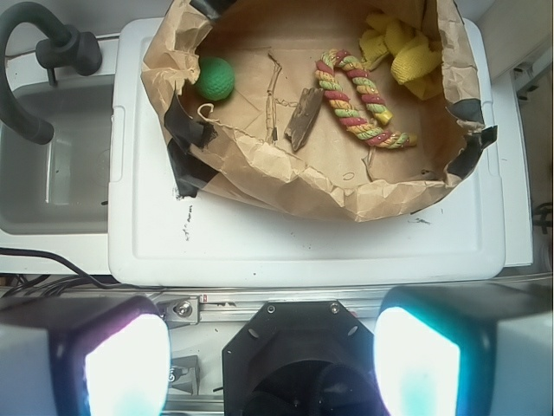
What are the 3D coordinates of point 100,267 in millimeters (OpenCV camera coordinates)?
(-170, 58, 293)

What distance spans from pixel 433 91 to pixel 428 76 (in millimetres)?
20

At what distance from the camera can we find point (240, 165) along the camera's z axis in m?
0.185

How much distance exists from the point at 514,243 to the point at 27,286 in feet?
1.749

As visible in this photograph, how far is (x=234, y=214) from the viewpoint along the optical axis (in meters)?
0.292

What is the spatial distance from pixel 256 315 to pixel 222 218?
0.327 feet

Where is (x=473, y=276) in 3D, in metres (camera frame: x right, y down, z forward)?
(0.217, 0.067, 0.281)

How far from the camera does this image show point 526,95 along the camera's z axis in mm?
295

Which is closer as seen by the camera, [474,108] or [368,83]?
[474,108]

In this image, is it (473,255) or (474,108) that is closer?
(474,108)

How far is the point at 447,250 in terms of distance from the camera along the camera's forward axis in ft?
0.932

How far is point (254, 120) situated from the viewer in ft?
0.982

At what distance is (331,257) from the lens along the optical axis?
0.286 meters

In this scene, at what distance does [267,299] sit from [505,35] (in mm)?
367

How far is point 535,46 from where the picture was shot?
0.728ft

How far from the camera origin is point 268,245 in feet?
0.947
